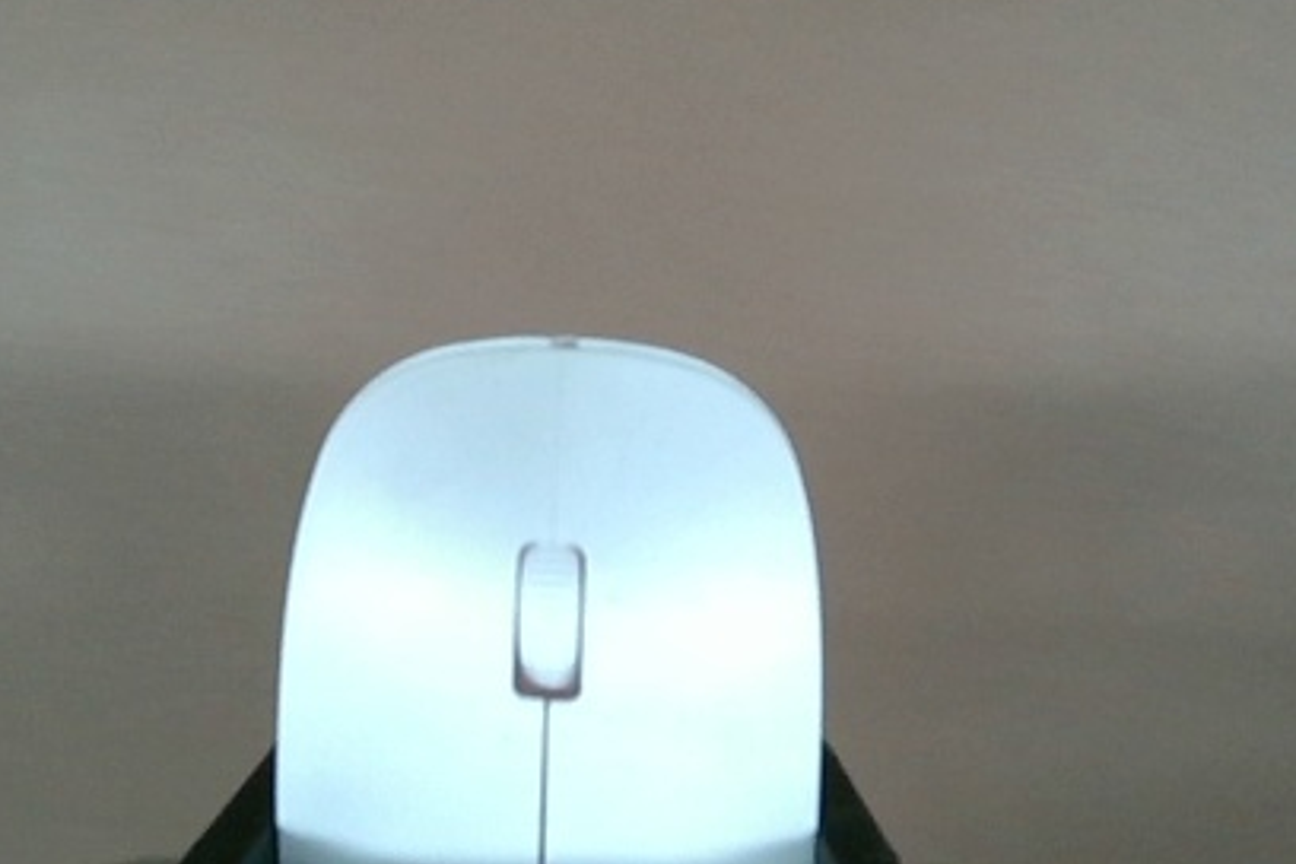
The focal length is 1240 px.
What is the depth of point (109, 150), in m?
0.274
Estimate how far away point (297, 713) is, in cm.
12.5
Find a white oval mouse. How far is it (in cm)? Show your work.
Pixel: (547, 694)
Endpoints: (281, 729), (817, 729)
Span in the image = 817 − 281 = 536 px
Physical span ≈ 5.4 cm
Distance from the camera = focal length × physical span / span in the image = 1240 × 5.4 / 536 = 12.5 cm
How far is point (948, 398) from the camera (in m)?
0.267
